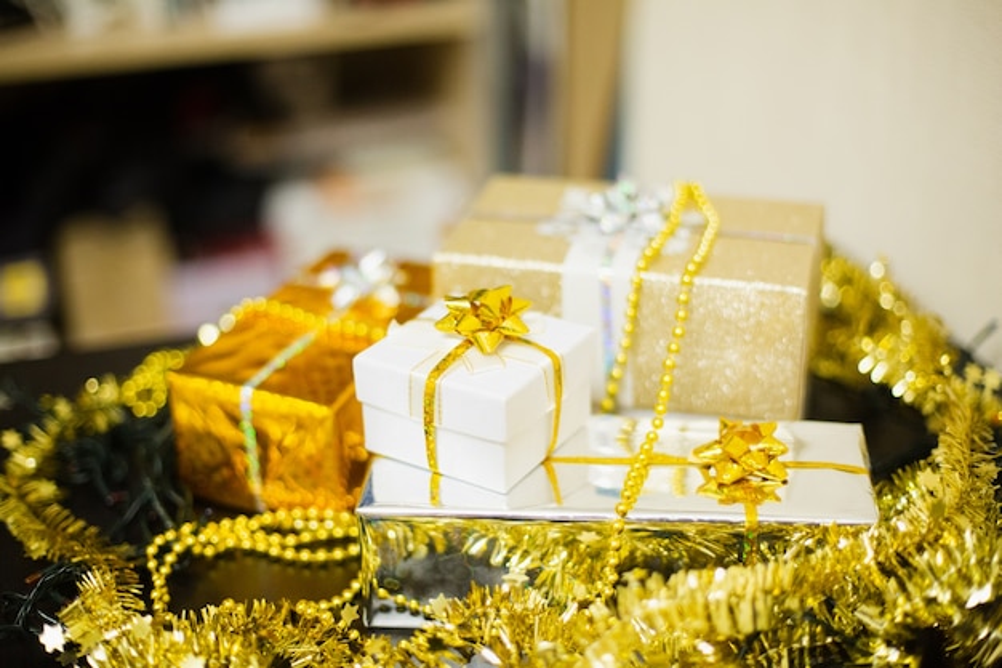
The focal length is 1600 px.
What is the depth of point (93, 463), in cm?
76.0
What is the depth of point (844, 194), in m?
0.89
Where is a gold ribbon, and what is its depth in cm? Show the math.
Position in the image: (725, 466)
Opposite edges: (546, 463), (866, 470)
Size in pixels = √((866 − 546)² + (470 − 463)²) = 320 px
Real size ≈ 13.0 cm
Distance from the camera = focal length × real size / size in pixels = 1600 × 13.0 / 320 = 65.0 cm
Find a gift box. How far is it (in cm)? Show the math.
Position in the image: (583, 516)
Opposite edges: (362, 550), (866, 473)
Size in pixels = √((866 − 362)² + (550 − 473)²) = 510 px
Real size ≈ 20.4 cm
Distance from the camera = focal length × real size / size in pixels = 1600 × 20.4 / 510 = 64.0 cm
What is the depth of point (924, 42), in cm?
79.5
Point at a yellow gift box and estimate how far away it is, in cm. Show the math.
Position in the image: (599, 277)
Opposite edges: (452, 229), (810, 338)
Size in pixels = √((810 − 452)² + (338 − 229)²) = 374 px
Real size ≈ 17.1 cm
Distance from the camera = focal length × real size / size in pixels = 1600 × 17.1 / 374 = 73.2 cm
